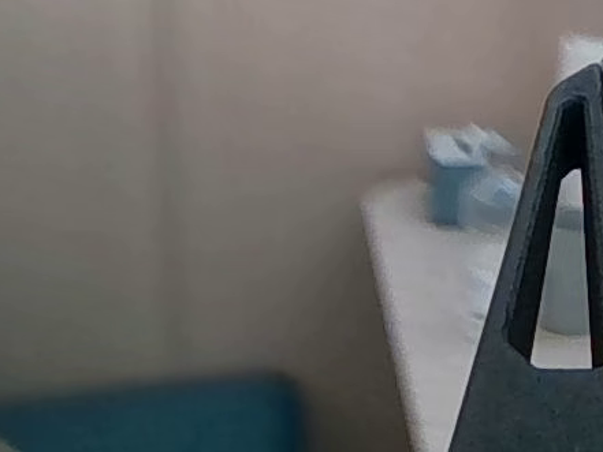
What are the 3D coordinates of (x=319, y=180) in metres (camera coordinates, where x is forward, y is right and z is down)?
(1.521, 0.034, -0.075)

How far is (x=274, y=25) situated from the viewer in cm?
144.4

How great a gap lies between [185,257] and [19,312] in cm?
26.0

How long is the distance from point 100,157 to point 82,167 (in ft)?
0.097

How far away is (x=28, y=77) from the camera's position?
145.4cm

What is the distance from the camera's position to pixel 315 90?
1.477 metres

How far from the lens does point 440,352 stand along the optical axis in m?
0.915

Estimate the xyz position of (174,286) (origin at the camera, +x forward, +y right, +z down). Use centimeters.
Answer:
(156.6, -19.5, 9.5)

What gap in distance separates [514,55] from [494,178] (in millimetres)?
331

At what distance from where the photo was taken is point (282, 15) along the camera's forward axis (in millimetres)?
1440

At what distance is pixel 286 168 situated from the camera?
59.52 inches

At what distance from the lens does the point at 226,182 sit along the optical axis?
4.969ft

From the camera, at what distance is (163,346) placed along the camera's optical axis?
1597mm

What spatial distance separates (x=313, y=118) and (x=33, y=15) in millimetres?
435

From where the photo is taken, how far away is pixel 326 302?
1.588 m

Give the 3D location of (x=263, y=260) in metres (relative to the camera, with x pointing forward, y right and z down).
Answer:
(1.558, -0.056, 0.056)
